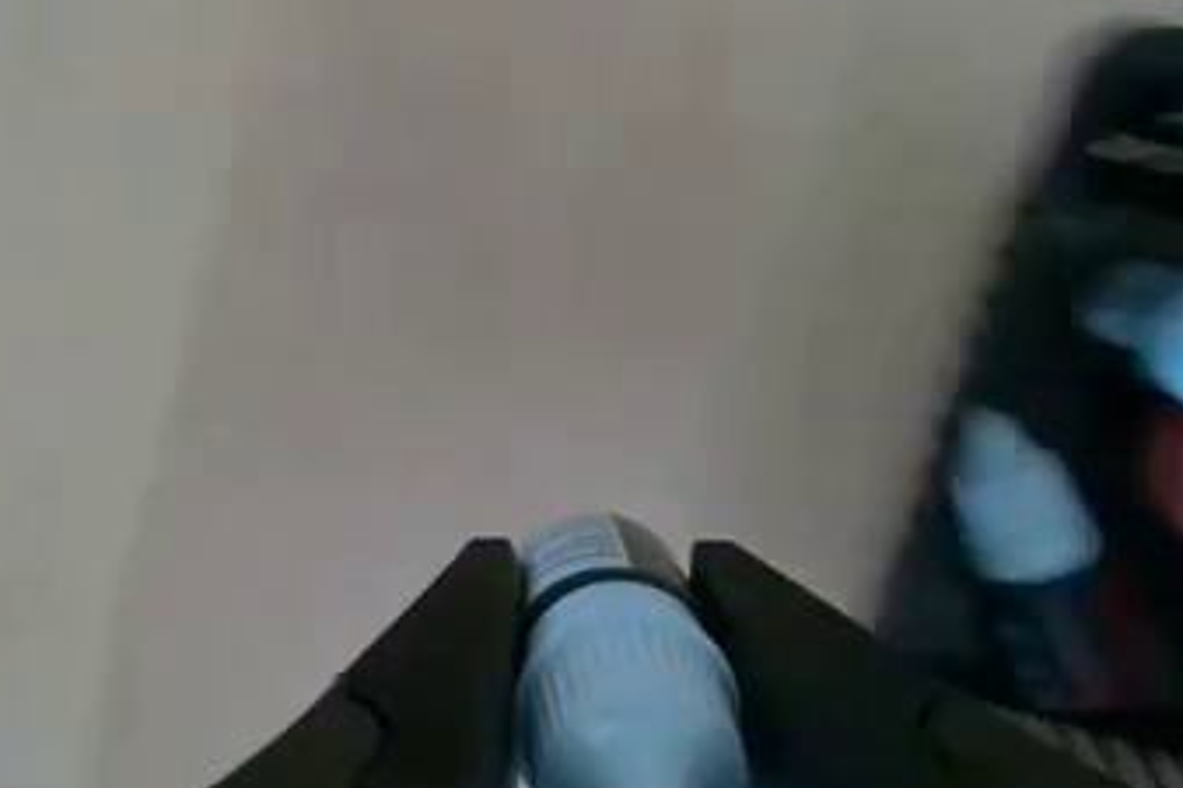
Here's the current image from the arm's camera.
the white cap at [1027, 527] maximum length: 2.8 cm
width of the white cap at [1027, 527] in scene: 1.8 cm
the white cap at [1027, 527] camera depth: 17.5 cm
